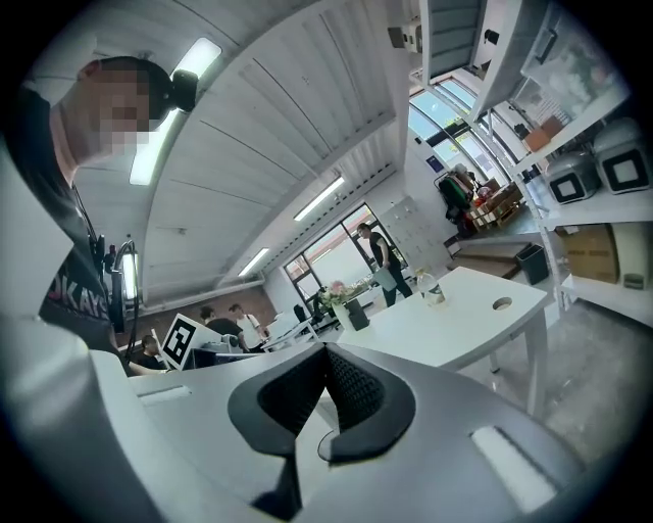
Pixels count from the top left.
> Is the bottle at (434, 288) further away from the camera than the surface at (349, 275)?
no
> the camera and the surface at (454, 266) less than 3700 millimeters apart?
yes
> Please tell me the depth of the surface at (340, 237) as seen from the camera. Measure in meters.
4.528 meters, roughly.
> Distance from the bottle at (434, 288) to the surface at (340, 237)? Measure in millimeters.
About 4156 millimeters, straight-line.
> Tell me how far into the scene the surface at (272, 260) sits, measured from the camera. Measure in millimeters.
It's 4976 millimeters away.
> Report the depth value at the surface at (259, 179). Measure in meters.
1.980 meters from the camera.
